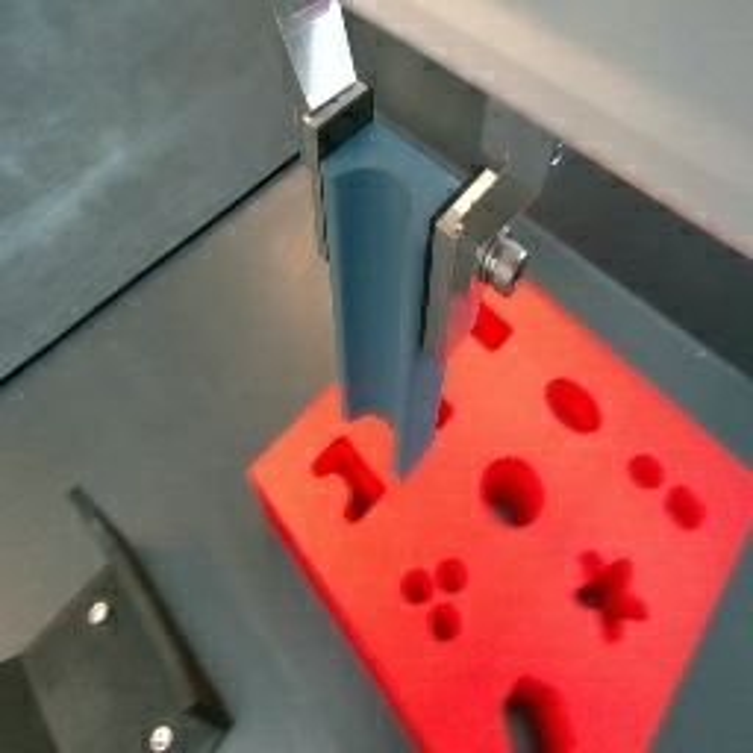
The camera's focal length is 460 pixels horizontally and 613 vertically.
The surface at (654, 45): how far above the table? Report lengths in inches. Its height is 11 inches.
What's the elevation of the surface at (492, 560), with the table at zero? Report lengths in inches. Its height is 2 inches.
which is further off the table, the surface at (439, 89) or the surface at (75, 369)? It's the surface at (439, 89).
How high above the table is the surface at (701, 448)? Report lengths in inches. It's 2 inches up.
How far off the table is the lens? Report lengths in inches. It's 12 inches up.
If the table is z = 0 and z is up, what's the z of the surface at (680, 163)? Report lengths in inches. It's 10 inches up.
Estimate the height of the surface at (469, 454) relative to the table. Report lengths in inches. It's 2 inches up.
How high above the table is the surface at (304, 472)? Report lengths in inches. Its height is 2 inches.
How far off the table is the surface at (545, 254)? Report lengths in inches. It's 0 inches up.
